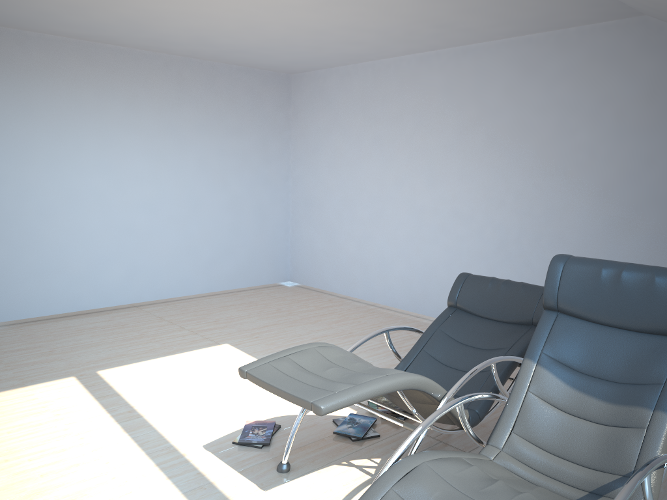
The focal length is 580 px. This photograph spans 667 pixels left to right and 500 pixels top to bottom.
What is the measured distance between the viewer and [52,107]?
5.94 m

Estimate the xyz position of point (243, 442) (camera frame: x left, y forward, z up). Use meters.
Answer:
(0.54, 3.44, -1.15)

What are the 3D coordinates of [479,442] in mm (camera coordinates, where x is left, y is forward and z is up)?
(-669, 2653, -884)

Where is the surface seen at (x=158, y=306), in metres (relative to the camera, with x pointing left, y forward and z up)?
(2.06, 6.81, -0.67)

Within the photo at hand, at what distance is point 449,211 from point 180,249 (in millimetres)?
3280

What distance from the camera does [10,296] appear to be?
5879 mm

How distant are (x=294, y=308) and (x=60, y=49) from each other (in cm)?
374

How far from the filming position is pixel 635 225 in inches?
190

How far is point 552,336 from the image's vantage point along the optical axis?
2.77m

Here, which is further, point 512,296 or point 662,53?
point 662,53

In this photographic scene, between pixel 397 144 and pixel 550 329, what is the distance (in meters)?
4.18

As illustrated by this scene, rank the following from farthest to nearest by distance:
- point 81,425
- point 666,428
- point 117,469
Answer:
point 81,425, point 117,469, point 666,428

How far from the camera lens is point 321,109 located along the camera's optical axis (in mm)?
7561

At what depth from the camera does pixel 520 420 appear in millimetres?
2624

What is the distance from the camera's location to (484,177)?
584 cm

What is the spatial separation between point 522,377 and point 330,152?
5212 millimetres

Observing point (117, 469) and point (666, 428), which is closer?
point (666, 428)

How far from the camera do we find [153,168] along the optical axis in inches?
266

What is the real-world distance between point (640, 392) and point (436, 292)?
4.01 m

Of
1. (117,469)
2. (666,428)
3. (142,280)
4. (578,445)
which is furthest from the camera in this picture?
(142,280)

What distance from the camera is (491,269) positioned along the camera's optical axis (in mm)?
5864

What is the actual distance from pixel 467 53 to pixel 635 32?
5.32 ft

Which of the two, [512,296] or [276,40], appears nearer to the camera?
[512,296]
